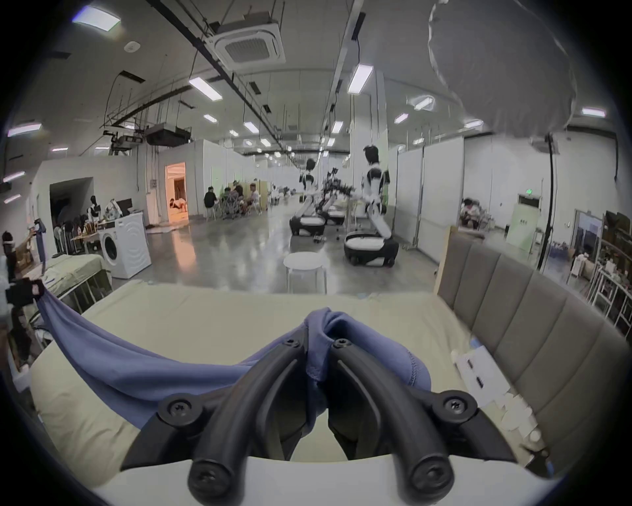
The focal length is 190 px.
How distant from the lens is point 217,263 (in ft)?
8.591

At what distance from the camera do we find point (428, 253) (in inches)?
103.41

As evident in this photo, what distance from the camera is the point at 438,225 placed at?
2328 millimetres

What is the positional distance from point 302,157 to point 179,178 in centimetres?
510.2

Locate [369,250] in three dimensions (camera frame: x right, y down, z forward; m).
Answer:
(0.661, -0.031, 2.230)

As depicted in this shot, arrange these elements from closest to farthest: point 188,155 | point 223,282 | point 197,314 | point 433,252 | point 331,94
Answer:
point 197,314, point 223,282, point 433,252, point 331,94, point 188,155

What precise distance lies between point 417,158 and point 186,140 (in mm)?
7622

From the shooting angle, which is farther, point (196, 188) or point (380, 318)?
point (196, 188)

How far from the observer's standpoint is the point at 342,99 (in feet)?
16.007

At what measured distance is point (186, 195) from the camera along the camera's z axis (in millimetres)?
5897

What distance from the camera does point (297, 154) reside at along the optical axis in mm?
6718

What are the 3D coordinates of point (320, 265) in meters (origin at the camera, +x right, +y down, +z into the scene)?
(0.035, 0.081, 1.307)

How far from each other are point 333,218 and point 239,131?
5.682 meters

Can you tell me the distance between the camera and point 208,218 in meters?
6.108

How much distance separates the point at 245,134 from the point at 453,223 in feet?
26.113

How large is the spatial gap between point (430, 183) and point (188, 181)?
7581mm

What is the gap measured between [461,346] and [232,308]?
948 millimetres

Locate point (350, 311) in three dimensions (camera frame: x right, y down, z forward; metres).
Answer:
(0.148, 0.249, 0.770)

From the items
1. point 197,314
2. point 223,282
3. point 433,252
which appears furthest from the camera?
point 433,252

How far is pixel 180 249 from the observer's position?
10.577 ft

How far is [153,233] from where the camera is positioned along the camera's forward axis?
4573 millimetres

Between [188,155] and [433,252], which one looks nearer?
[433,252]

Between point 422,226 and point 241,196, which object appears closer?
point 422,226
